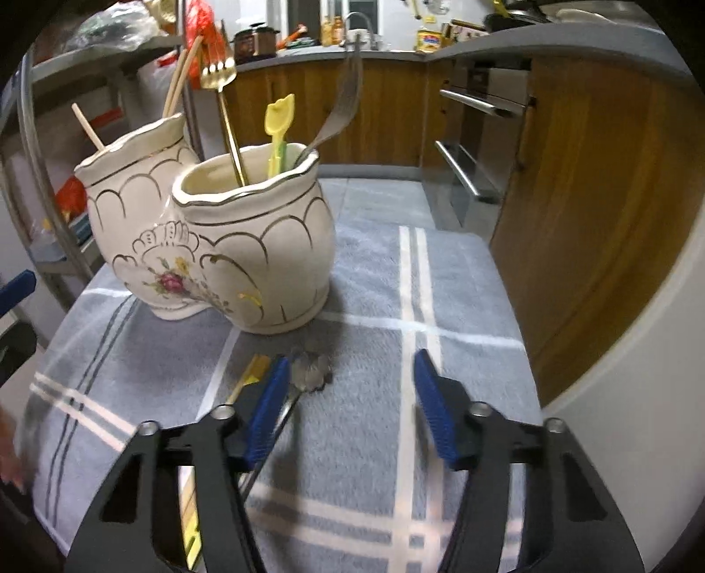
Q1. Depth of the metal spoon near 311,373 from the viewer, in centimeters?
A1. 14.2

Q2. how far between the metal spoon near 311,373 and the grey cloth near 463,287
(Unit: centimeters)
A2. 12.5

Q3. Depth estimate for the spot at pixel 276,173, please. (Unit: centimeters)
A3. 14.5

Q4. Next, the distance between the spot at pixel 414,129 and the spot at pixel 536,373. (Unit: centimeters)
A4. 139.3

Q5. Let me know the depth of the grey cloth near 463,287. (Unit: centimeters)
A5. 19.1

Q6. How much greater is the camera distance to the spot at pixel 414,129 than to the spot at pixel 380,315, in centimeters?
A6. 111.3

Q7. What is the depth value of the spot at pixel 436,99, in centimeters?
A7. 95.7

